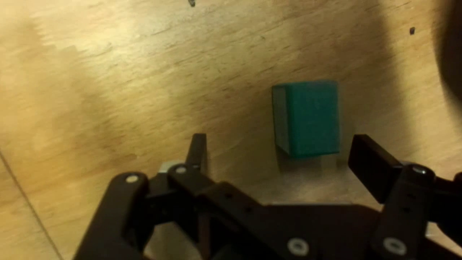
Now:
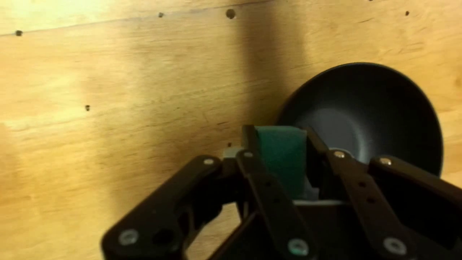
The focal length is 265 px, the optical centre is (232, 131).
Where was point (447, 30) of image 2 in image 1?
out of view
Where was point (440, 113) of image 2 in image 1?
out of view
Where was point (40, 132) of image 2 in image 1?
[115, 63]
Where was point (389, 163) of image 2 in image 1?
on the gripper
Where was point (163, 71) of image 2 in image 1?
out of view
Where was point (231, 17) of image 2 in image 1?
out of view
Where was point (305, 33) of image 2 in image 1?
out of view
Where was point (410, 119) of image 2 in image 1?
out of view
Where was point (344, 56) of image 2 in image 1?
out of view
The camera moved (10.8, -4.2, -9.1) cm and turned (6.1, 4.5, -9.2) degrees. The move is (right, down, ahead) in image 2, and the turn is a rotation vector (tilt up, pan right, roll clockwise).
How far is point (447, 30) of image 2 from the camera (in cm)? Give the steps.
Match in image 1: out of view, so can't triangulate
Depth: about 34.3 cm
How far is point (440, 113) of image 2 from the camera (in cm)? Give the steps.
Match in image 1: out of view, so can't triangulate
Depth: about 35.4 cm
